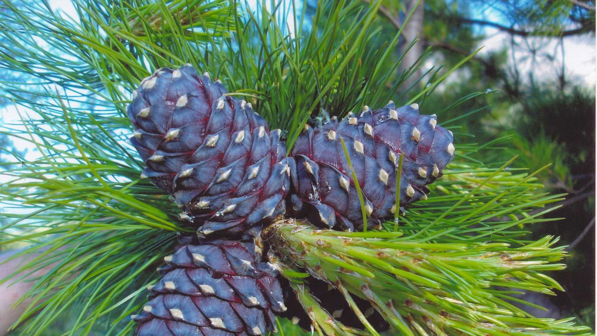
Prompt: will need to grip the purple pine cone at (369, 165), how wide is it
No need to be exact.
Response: about 4 centimetres

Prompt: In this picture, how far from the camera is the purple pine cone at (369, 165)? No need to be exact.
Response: about 22 centimetres

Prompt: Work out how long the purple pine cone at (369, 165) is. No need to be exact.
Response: about 7 centimetres

